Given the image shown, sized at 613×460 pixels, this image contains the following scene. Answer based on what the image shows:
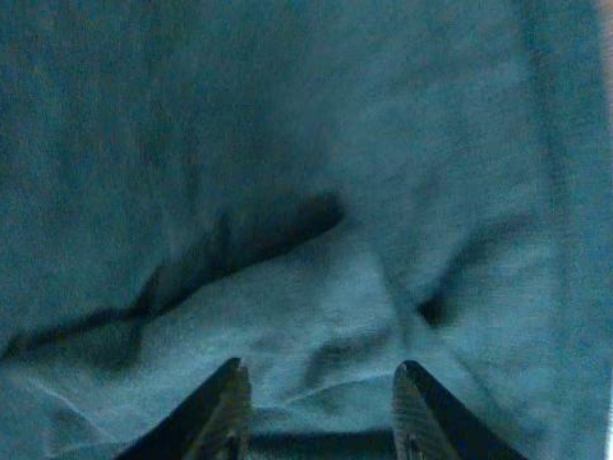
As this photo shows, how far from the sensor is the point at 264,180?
0.570 ft

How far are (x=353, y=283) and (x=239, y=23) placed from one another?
115 mm

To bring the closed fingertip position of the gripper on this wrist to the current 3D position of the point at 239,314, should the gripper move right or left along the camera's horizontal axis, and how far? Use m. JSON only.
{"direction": "left", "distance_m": 0.031}

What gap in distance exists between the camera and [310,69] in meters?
0.163

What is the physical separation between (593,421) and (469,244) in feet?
0.260

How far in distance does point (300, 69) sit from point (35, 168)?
0.141m

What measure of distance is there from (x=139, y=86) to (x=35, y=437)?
0.192 m

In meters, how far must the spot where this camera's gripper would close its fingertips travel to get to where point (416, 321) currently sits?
0.077

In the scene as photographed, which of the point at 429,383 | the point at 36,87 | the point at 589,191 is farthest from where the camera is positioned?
the point at 36,87

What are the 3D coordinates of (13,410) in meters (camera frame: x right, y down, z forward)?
(-0.157, 0.097, 0.226)

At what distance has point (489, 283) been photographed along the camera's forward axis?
0.153 m

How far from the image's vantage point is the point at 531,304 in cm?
15.0

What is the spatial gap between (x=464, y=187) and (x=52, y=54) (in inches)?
7.63

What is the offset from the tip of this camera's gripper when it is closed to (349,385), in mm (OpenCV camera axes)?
(15, 30, 77)

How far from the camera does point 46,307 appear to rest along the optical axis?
214mm

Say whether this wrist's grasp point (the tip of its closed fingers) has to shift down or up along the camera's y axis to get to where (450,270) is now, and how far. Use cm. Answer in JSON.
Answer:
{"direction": "up", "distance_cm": 1.9}

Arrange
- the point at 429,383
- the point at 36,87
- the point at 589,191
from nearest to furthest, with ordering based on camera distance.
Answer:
the point at 429,383
the point at 589,191
the point at 36,87

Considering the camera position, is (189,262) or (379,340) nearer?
(379,340)

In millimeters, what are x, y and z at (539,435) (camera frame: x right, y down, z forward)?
(89, 78, 154)

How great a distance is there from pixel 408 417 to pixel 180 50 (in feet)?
0.545

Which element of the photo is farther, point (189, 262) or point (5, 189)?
point (5, 189)

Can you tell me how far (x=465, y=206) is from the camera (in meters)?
0.153

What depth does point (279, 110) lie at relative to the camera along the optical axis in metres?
0.169

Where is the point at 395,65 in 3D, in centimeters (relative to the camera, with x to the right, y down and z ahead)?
(3.4, -6.2, 15.4)

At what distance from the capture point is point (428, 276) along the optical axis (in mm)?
159

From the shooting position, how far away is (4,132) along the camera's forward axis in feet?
0.684
